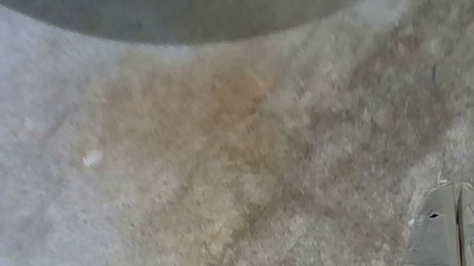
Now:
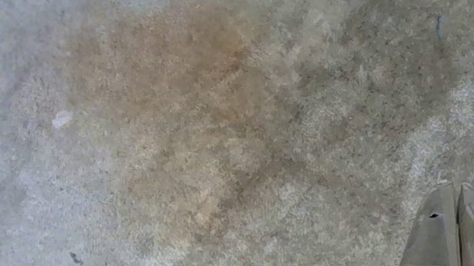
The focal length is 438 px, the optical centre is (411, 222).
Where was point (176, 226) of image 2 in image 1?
[191, 256]
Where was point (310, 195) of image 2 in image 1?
[317, 225]
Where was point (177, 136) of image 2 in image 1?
[196, 172]
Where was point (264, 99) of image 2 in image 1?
[277, 139]
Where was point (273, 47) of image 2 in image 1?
[287, 93]
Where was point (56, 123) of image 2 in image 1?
[86, 162]
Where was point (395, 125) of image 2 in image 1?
[396, 161]
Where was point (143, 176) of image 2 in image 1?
[163, 209]
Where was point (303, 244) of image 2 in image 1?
out of view
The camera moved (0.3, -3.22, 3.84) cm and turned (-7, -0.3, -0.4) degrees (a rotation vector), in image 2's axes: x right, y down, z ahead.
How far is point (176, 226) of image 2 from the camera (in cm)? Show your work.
Same point in image 1: (191, 256)
Lens distortion: small
With the camera's turn undone = (191, 256) rotated by (7, 0.3, 0.4) degrees = (194, 201)
Parallax in y = 201 - 226 = -25 px
Pixels from centre = 201 - 222 = -21 px
Depth = (focal length × move down - pixels from centre × move ahead) / parallax = (438 × (-3.22) - (-21) × 3.84) / (-25) = (-1410.36 - (-80.64)) / (-25) = -1329.72 / (-25) = 53.2 cm
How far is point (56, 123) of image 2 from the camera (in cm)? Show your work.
Same point in image 1: (86, 162)
Lens distortion: small
With the camera's turn undone = (86, 162) rotated by (7, 0.3, 0.4) degrees = (82, 104)
Parallax in x = 82 - 56 = 26 px
Pixels from centre = 82 - 411 = -329 px
Depth = (focal length × move right - pixels from centre × move ahead) / parallax = (438 × 0.3 - (-329) × 3.84) / 26 = (131.4 - (-1263.36)) / 26 = 1394.76 / 26 = 53.6 cm
